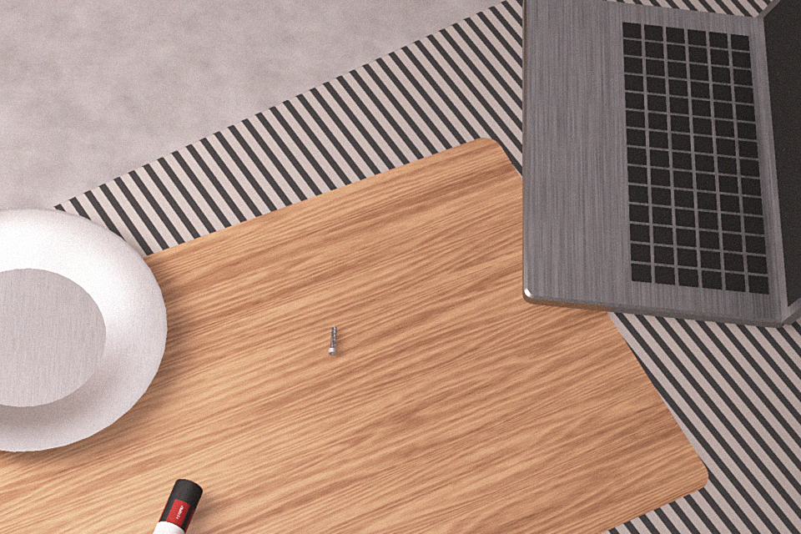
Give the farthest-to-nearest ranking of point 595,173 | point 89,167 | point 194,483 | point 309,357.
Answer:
point 89,167 > point 595,173 > point 309,357 > point 194,483

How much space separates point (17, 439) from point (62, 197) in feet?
3.517

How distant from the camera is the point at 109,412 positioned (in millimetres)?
1434

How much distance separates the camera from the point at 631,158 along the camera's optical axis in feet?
5.333

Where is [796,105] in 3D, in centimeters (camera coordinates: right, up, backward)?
(32.5, 13.2, -162.6)

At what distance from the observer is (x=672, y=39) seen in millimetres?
1700

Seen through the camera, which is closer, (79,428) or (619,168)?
(79,428)

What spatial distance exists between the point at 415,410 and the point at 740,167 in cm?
36.1

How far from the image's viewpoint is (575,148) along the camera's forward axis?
1.625 m

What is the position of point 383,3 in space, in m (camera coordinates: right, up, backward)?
(-0.023, 0.357, -2.690)

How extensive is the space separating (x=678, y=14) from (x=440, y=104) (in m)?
0.235

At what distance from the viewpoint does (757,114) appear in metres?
1.669

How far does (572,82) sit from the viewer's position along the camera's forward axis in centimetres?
166.2

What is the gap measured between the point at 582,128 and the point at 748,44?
18.2 cm

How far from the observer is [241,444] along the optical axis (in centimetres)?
145.4

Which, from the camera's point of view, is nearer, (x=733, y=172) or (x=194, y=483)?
(x=194, y=483)

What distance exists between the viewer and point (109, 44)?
259.2 cm
